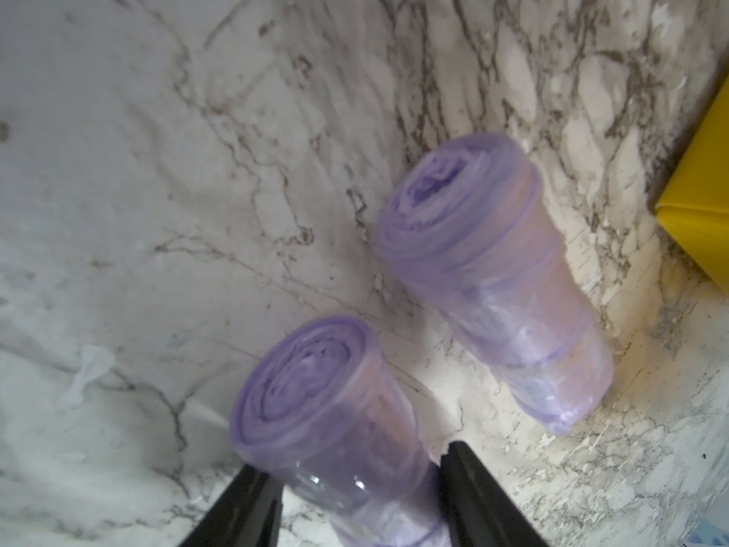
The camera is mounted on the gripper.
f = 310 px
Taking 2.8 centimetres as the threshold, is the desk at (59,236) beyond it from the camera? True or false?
true

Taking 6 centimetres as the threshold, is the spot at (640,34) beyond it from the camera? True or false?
true

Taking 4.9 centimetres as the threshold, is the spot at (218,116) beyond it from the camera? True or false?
true

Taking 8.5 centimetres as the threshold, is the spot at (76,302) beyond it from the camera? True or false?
false

